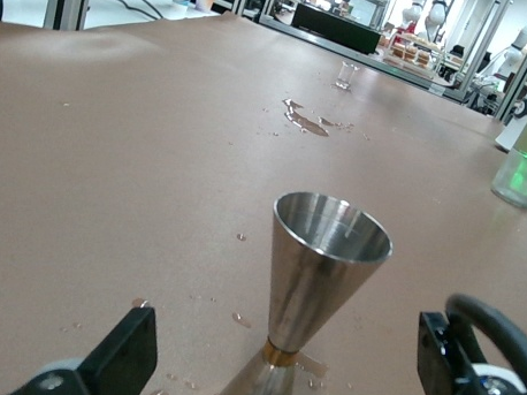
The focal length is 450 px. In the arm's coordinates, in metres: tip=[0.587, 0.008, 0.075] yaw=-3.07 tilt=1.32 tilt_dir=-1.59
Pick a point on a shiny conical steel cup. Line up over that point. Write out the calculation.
Shiny conical steel cup: pixel (315, 285)
Spot straight below the gripper: (287, 332)
Error right in the picture: about 0.003 m
Error up in the picture: about -0.001 m
Picture right, in the arm's axes = (cos(yaw), sin(yaw)) = (cos(-3.07), sin(-3.07)) = (-0.997, -0.072)
Picture up, in the arm's axes = (-sin(yaw), cos(yaw)) = (0.072, -0.997)
Move = error right * picture right + error up * picture up = 0.003 * (-0.997, -0.072) + (-0.001) * (0.072, -0.997) = (-0.003, 0.001) m
Target = tip + move = (0.587, 0.008) + (-0.003, 0.001) = (0.584, 0.009) m
Distance to move = sqrt((-0.003)^2 + 0.001^2) = 0.003 m
Lined up to begin with (within 0.02 m)? 0.003 < 0.02, so yes
